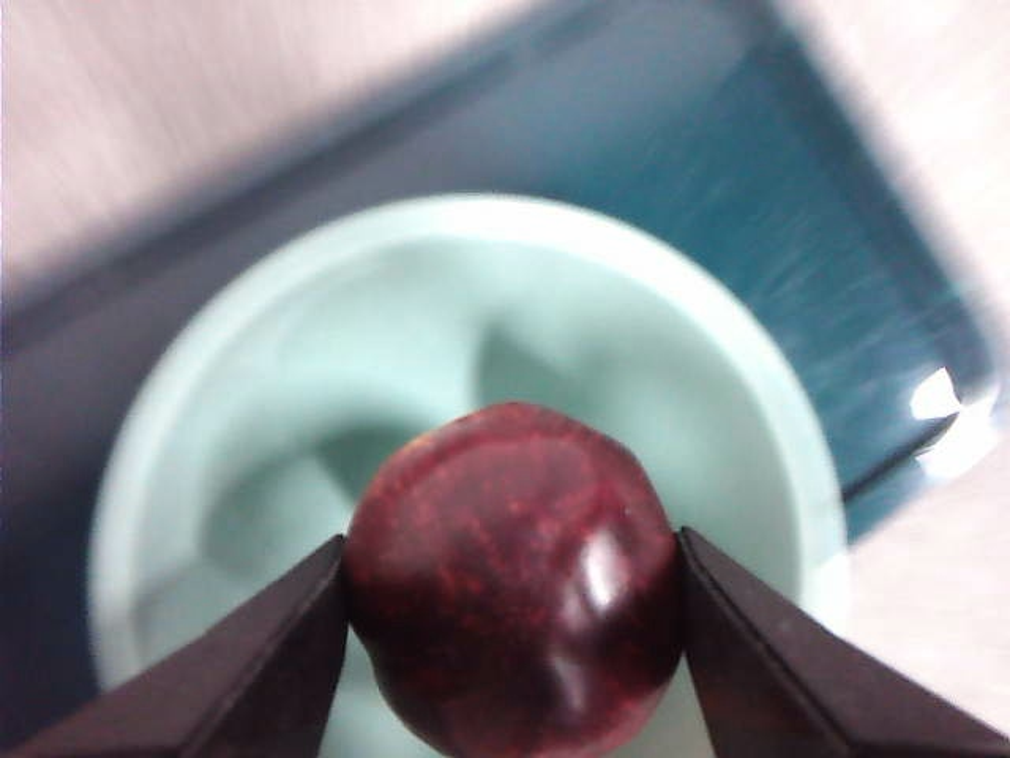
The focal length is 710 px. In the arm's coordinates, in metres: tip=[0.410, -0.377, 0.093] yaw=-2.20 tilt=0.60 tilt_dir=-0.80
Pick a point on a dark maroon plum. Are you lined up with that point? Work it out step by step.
Dark maroon plum: at (516, 580)
Where the gripper would land if lowered straight down: (522, 552)
Gap right in the picture ~ -0.003 m
Gap up in the picture ~ -0.004 m
Picture right, in the arm's axes = (cos(yaw), sin(yaw)) = (cos(-2.20), sin(-2.20)) = (-0.589, -0.808)
Picture up, in the arm's axes = (-sin(yaw), cos(yaw)) = (0.808, -0.589)
Move = gap right * picture right + gap up * picture up = -0.003 * (-0.589, -0.808) + (-0.004) * (0.808, -0.589) = (-0.001, 0.005) m
Goal = tip + move = (0.410, -0.377) + (-0.001, 0.005) = (0.409, -0.372) m
Length of the move = sqrt((-0.001)**2 + 0.005**2) = 0.005 m
Lined up (within 0.02 m)? 0.005 < 0.02, so yes
